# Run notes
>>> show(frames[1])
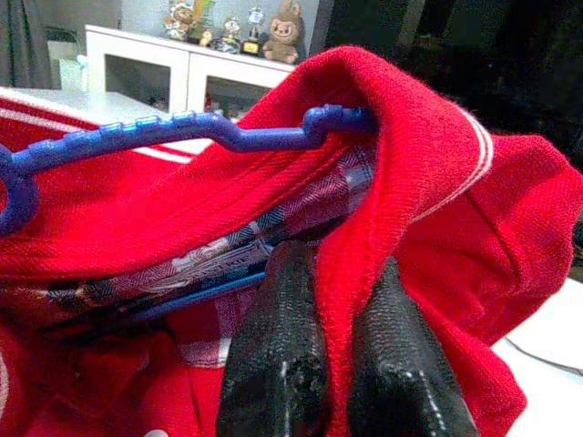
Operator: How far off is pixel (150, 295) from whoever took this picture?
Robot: Approximately 4.7 inches
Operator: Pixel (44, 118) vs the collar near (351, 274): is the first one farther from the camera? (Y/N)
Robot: Y
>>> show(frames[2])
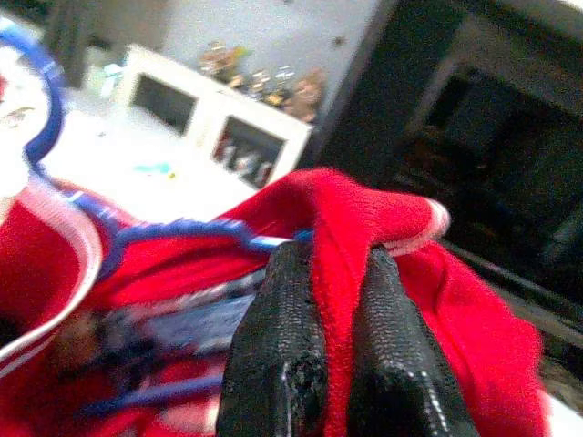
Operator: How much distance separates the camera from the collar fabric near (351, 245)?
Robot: Approximately 2.8 inches
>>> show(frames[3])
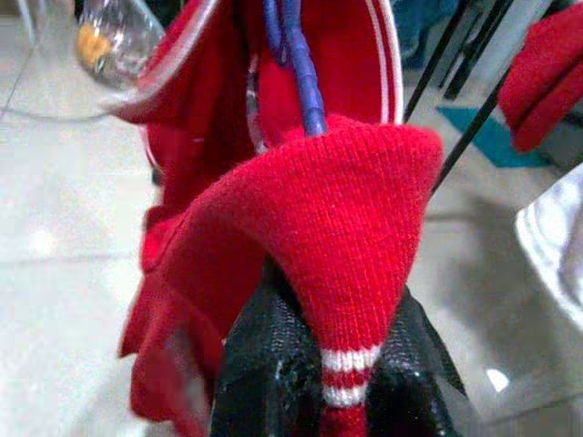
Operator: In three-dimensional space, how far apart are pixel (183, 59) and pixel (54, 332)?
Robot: Approximately 33.4 inches
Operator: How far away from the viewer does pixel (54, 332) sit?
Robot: Approximately 30.6 inches
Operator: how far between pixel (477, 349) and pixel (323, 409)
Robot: Approximately 42.2 inches
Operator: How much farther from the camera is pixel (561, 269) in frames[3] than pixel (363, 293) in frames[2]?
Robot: 9.6 inches
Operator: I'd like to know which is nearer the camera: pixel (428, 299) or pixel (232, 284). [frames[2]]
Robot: Pixel (428, 299)
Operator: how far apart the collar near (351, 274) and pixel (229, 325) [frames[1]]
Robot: Approximately 3.3 inches
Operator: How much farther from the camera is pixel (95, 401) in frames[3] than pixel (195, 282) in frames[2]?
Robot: 22.0 inches
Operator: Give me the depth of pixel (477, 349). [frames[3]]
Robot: Approximately 37.9 inches
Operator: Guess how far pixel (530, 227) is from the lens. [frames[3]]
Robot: Approximately 13.3 inches
